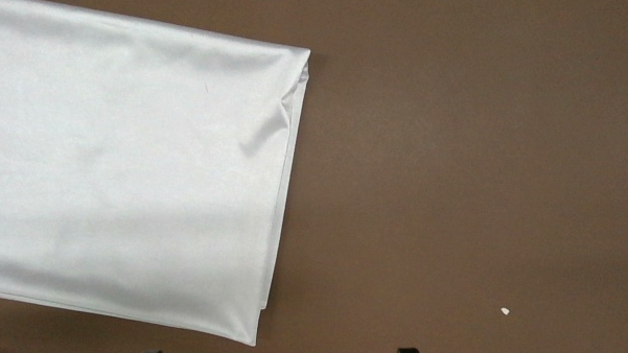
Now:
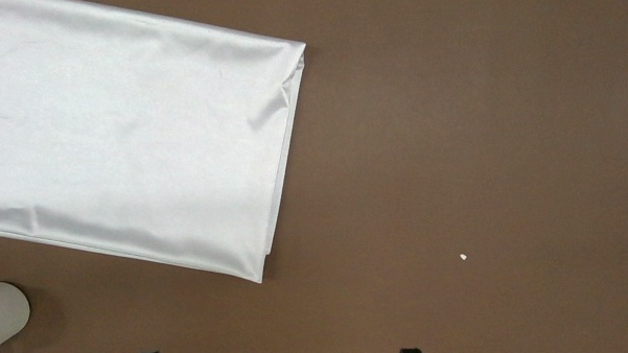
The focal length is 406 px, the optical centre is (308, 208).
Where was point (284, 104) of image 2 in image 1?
[284, 125]
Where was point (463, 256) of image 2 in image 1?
[506, 310]
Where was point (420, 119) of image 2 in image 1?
[451, 142]
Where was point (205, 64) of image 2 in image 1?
[187, 75]
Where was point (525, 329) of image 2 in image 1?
out of view
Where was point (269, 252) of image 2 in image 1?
[264, 306]
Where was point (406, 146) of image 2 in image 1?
[435, 175]
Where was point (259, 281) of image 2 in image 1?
[252, 343]
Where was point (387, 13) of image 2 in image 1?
[409, 13]
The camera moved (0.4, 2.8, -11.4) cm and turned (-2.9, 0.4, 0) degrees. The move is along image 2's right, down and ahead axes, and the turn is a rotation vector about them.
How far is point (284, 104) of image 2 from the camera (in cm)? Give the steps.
Match in image 1: (284, 125)
Lens distortion: small
Corrected for the turn = (284, 125) rotated by (2.9, -0.4, 0) degrees = (281, 103)
Parallax in x = 281 - 284 = -3 px, too small to triangulate
Depth ≈ 56.9 cm
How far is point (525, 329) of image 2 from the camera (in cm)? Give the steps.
Match in image 1: out of view, so can't triangulate
Depth ≈ 62.8 cm
